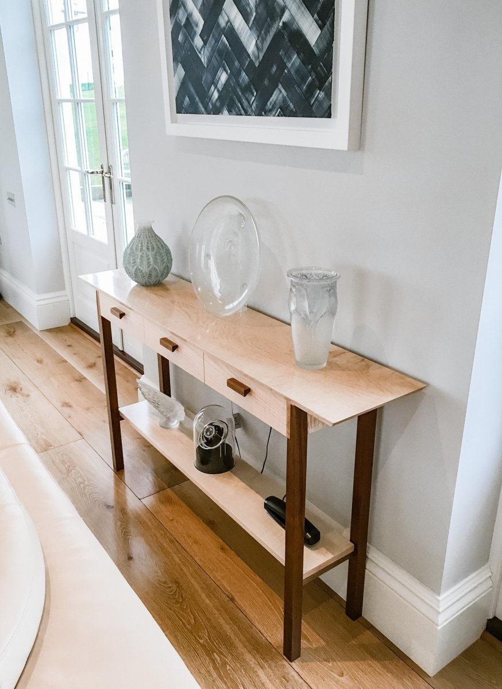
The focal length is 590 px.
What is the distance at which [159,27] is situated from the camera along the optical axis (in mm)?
1919

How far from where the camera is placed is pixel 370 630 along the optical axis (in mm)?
1663

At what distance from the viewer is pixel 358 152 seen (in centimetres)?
139

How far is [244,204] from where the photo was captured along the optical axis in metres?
1.81

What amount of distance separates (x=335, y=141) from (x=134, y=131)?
1.19 m

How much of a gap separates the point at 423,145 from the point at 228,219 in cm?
65

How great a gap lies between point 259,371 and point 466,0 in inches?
33.9

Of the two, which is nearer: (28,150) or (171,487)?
(171,487)

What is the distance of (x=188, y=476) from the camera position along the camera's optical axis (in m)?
1.86

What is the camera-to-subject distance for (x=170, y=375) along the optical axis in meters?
2.46

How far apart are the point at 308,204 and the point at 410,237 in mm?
347

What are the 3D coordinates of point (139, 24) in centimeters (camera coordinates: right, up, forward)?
(-40, 114, 210)

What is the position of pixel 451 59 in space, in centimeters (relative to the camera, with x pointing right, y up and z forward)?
(39, 55, 115)

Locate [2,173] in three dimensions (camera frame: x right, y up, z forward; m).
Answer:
(-1.69, 1.17, 4.03)

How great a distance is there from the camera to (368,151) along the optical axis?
53.7 inches

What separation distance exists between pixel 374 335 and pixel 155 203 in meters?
1.18

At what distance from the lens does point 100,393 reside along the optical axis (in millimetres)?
3041

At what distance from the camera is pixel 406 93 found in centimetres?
125

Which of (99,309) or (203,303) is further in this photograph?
(99,309)

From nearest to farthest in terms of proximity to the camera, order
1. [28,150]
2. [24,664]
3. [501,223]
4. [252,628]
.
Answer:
[24,664], [501,223], [252,628], [28,150]

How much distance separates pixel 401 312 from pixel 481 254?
0.26 meters

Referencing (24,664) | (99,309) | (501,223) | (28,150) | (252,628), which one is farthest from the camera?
(28,150)

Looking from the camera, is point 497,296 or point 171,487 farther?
point 171,487
